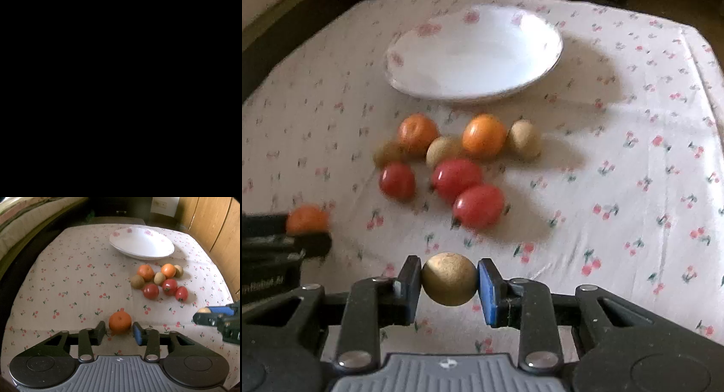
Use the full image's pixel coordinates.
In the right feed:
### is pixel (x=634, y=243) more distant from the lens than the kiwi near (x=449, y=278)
Yes

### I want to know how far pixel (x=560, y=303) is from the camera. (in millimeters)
92 millimeters

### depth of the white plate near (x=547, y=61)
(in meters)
0.282 meters

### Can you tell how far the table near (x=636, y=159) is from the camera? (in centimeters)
24.3 centimeters

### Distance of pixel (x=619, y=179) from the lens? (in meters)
0.235 meters

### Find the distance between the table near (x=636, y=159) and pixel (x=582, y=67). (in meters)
0.128 meters

